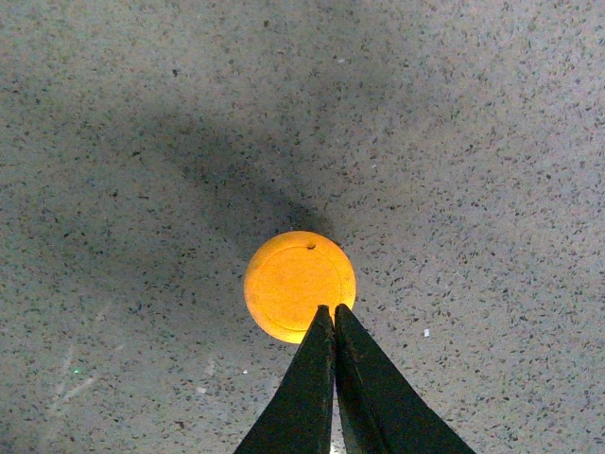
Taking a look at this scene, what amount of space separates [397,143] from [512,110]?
63 millimetres

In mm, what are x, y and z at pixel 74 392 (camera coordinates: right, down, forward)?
(-123, 87, 200)

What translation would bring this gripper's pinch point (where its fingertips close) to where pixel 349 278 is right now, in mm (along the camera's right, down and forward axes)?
(8, -7, 25)

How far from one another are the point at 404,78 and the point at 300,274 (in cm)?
13.2

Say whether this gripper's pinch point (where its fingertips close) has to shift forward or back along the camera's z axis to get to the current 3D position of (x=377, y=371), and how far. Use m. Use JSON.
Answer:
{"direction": "back", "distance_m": 0.027}

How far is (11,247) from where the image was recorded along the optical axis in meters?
0.201

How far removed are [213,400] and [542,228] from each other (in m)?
0.195

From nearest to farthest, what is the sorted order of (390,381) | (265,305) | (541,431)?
(390,381) → (265,305) → (541,431)

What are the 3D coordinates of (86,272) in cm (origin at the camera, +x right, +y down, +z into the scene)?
(-11.6, 2.2, 20.0)

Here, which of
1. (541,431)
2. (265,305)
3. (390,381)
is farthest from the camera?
(541,431)

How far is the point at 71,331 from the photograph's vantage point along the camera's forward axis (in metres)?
0.201

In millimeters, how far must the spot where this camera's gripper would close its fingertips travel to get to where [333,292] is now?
24

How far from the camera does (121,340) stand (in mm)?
200

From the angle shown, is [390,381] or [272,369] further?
[272,369]

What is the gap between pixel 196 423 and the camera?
0.652ft

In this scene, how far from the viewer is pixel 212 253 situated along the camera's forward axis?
0.199 meters

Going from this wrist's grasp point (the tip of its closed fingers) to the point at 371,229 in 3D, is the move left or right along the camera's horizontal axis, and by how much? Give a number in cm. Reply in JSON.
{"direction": "right", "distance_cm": 2.8}

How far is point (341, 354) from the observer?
8.4 cm

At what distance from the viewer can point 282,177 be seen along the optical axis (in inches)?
7.83

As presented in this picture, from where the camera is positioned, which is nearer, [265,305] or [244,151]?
[265,305]

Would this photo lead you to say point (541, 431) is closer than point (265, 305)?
No

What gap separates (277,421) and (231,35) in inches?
7.80

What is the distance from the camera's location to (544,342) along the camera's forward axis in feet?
0.638

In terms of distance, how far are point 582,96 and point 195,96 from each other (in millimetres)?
205

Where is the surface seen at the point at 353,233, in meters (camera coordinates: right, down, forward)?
(0.026, 0.001, 0.197)

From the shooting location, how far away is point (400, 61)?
7.82 inches

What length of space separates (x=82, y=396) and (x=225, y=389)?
0.078 m
